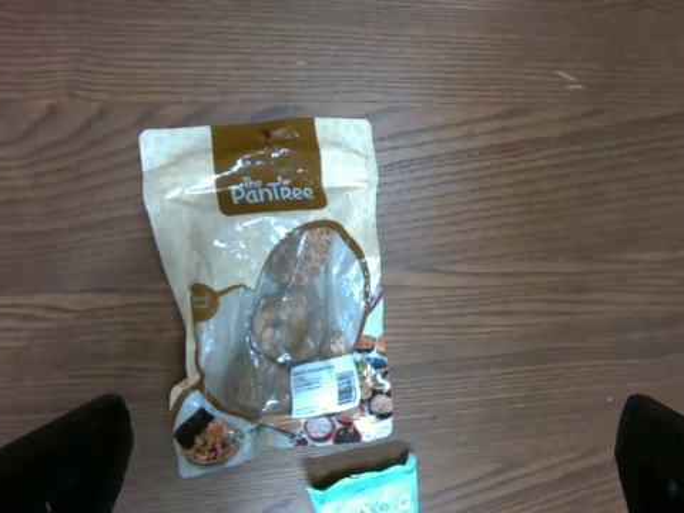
| gripper approach offset of the printed white label at pixel (325, 379) | 17.5 cm |
| distance camera to the package at pixel (261, 190) | 29.6 cm |
| the printed white label at pixel (325, 379) left/right of gripper | left |
| lateral move to align with the package at pixel (261, 190) | left 6.7 cm |
